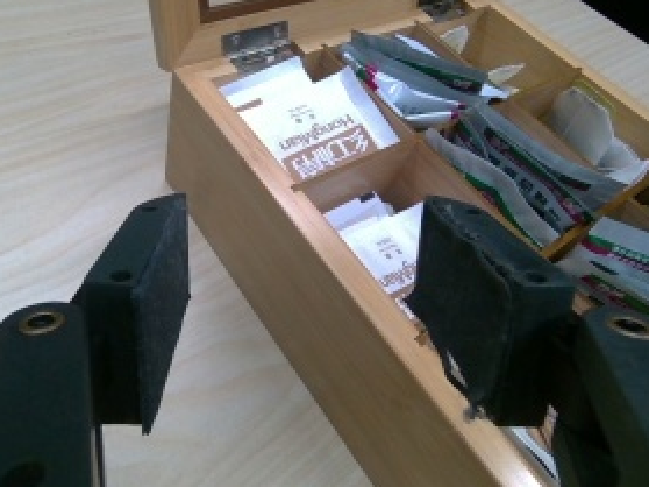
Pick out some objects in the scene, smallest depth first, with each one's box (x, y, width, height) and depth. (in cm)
white paper sachet: [340, 203, 83, 121]; 21.2 cm
white paper sachet: [326, 193, 67, 38]; 22.6 cm
white paper sachet: [226, 65, 172, 117]; 22.7 cm
white paper sachet: [219, 56, 93, 54]; 24.0 cm
foil tea bag packet: [351, 30, 137, 63]; 24.3 cm
white paper sachet: [440, 26, 30, 28]; 30.0 cm

